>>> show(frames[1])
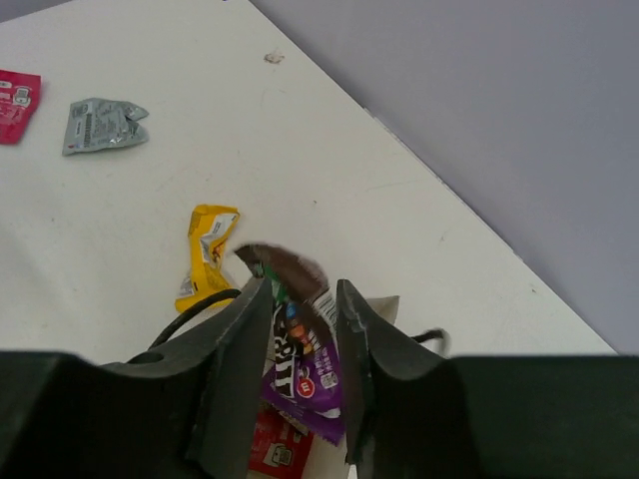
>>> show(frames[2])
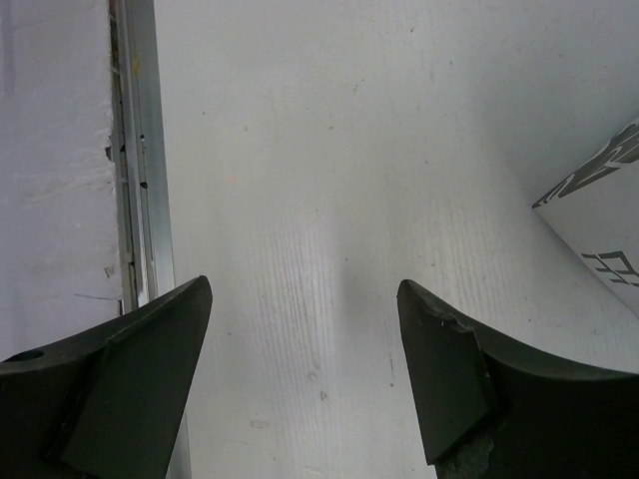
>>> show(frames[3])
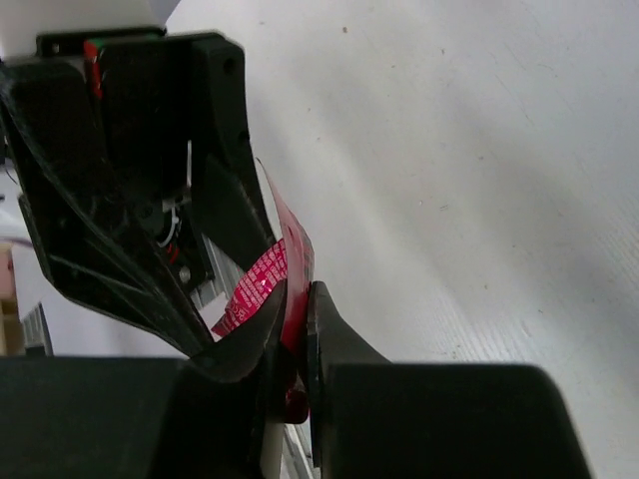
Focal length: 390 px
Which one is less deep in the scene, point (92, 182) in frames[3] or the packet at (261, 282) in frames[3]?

Point (92, 182) in frames[3]

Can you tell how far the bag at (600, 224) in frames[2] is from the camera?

Approximately 0.191 m

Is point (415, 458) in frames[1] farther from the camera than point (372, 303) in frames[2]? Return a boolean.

False

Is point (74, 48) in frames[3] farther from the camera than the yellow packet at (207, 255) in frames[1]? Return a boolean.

False

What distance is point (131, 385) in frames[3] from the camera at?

Approximately 0.032 m

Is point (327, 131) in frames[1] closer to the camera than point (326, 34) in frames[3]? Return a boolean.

False

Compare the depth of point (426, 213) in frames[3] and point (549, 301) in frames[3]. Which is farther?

Point (426, 213) in frames[3]

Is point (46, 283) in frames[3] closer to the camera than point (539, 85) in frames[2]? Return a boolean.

False

